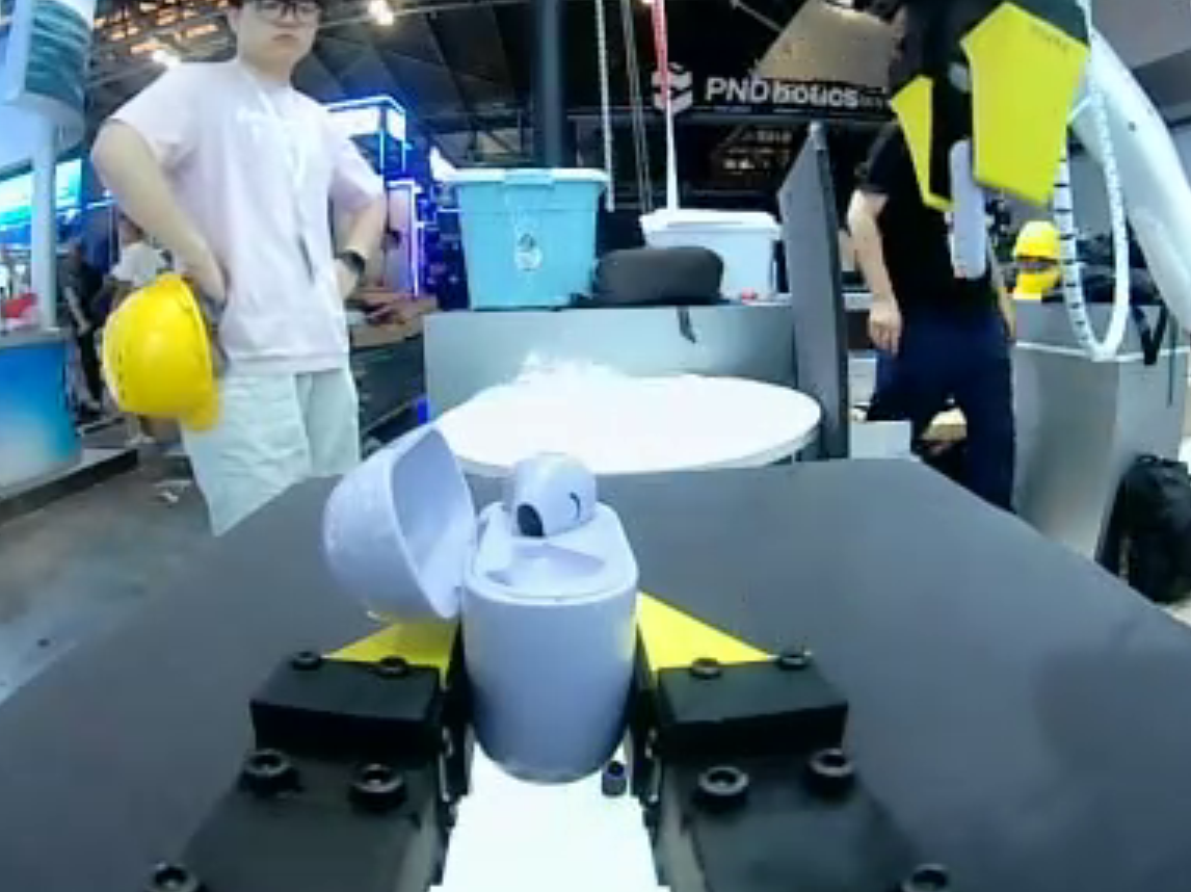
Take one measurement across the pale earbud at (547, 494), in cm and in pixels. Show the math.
True span ≈ 1.3 cm
Edges: (510, 502), (593, 485)
Span in pixels = sqrt((593 - 510)^2 + (502 - 485)^2) = 85 px
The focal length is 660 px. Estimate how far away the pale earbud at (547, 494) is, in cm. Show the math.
Distance from the camera = focal length * true span / span in pixels = 660 * 1.3 / 85 = 10.1 cm
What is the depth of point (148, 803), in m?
0.181
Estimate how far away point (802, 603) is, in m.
0.361
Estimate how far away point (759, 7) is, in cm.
494.1
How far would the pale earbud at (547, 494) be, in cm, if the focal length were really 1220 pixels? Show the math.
Distance from the camera = focal length * true span / span in pixels = 1220 * 1.3 / 85 = 18.7 cm
